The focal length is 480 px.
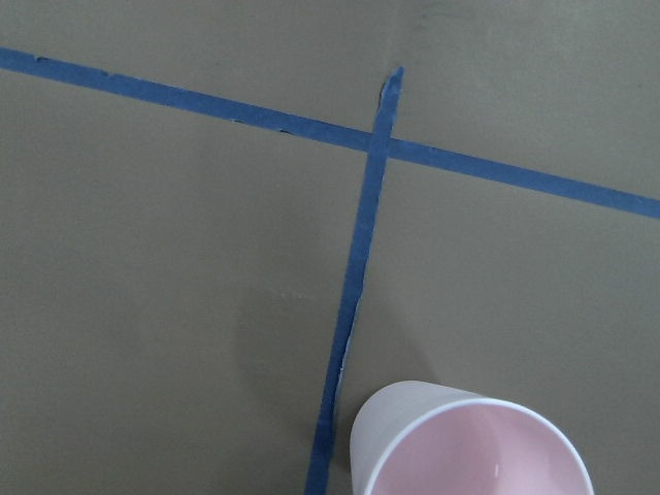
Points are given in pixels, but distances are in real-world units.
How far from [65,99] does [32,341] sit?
0.367 feet

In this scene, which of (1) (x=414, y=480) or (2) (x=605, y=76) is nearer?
(1) (x=414, y=480)

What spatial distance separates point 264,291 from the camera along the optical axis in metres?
0.227

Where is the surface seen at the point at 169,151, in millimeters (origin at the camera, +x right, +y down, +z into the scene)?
(-76, -47, 227)

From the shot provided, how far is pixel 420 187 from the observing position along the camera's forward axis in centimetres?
24.0

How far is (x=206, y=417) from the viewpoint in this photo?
0.219 m

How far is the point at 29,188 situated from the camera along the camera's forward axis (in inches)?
8.59

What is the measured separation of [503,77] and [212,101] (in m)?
0.149

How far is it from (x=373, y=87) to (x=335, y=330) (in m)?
0.122

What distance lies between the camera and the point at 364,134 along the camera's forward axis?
0.782 feet

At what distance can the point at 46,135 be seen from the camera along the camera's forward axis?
0.221m

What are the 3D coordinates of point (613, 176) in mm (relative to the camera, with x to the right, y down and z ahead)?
(149, -39, 252)

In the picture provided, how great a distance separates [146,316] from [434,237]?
14.2cm

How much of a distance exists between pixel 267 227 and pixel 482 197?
10.9cm

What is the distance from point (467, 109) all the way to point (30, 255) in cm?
22.1

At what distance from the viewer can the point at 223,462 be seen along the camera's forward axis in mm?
219

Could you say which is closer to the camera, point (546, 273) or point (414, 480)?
point (414, 480)

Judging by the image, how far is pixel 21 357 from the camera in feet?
0.696

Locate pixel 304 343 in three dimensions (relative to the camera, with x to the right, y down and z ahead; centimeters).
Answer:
(-1.2, 4.4, 22.7)

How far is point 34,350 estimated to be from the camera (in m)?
0.213

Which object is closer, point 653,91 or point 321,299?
point 321,299
